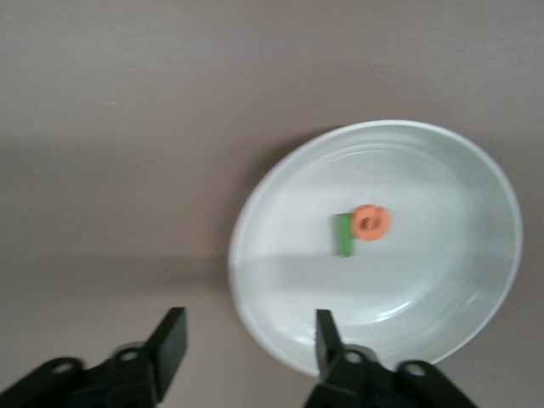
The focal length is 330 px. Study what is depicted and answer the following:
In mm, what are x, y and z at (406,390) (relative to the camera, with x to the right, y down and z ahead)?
(39, 55, 97)

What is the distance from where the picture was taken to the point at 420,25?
20.1 cm

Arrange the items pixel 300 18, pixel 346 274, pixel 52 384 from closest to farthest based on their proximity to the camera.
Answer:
pixel 52 384 < pixel 300 18 < pixel 346 274

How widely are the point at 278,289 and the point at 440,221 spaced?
0.13m

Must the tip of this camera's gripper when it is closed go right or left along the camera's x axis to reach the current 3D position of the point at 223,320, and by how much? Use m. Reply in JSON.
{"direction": "left", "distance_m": 0.029}

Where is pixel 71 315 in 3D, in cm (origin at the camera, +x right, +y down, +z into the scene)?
(-15.9, 8.7, 25.6)

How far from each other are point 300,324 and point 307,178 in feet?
0.38

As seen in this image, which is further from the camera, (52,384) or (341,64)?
(341,64)

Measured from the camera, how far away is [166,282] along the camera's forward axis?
0.25m

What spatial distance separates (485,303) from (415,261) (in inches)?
2.34

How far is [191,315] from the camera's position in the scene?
259 mm

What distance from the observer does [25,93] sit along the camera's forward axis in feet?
0.68

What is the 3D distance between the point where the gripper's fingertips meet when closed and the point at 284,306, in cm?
8.9

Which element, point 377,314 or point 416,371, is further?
point 377,314

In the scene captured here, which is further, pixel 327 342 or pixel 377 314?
pixel 377 314

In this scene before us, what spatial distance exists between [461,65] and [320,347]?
0.20 metres

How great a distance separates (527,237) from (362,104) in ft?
0.54

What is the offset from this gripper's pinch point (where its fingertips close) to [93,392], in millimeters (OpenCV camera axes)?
(-46, -1, -61)

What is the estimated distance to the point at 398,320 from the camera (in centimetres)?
26.0

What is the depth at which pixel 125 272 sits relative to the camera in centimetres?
24.6

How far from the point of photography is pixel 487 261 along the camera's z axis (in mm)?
235

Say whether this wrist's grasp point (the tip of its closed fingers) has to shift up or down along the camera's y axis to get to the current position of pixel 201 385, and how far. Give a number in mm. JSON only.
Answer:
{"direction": "down", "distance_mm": 95}

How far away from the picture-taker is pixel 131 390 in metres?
0.09

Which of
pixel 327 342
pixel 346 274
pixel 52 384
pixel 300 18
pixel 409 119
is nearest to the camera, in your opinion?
pixel 52 384

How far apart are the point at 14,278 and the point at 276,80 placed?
0.24 metres

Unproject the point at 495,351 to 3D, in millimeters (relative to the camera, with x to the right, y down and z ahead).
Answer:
(187, 124, 276)

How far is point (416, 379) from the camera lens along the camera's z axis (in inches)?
3.90
